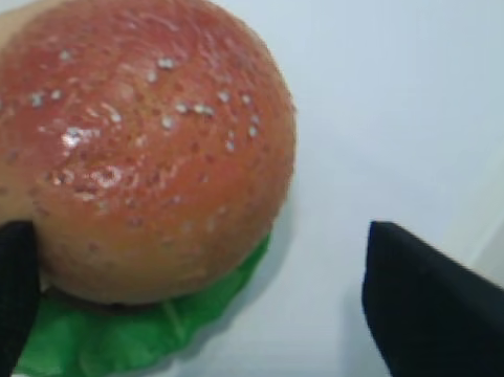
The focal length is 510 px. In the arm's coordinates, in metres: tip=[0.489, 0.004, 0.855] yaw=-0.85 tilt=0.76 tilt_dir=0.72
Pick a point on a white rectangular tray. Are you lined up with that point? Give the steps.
White rectangular tray: at (396, 24)
Spot straight below the gripper: (201, 253)
Offset right in the picture ~ 0.089 m
Offset up in the picture ~ 0.118 m
Picture right, in the arm's axes = (cos(yaw), sin(yaw)) = (cos(-0.85), sin(-0.85)) = (0.660, -0.751)
Picture up, in the arm's axes = (-sin(yaw), cos(yaw)) = (0.751, 0.660)
Move = offset right * picture right + offset up * picture up = 0.089 * (0.660, -0.751) + 0.118 * (0.751, 0.660) = (0.147, 0.011) m
Target = tip + move = (0.489, 0.004) + (0.147, 0.011) = (0.636, 0.015) m
Length of the move = sqrt(0.147**2 + 0.011**2) = 0.147 m
Lined up (within 0.02 m)? 0.147 >= 0.02, so no
